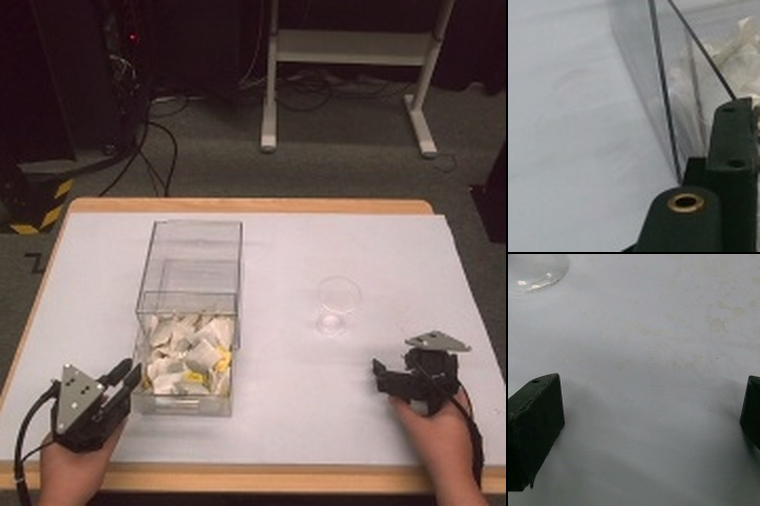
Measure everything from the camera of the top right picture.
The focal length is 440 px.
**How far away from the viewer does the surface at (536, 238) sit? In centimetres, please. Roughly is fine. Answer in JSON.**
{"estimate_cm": 22}

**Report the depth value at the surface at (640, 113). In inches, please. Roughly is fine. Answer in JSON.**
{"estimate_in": 11}

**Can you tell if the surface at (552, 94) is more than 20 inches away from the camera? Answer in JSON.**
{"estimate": false}

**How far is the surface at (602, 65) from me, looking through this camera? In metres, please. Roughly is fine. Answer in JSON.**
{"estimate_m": 0.33}

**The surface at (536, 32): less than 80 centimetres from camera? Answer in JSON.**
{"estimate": true}

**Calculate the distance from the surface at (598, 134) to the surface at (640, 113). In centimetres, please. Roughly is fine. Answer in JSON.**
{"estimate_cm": 3}

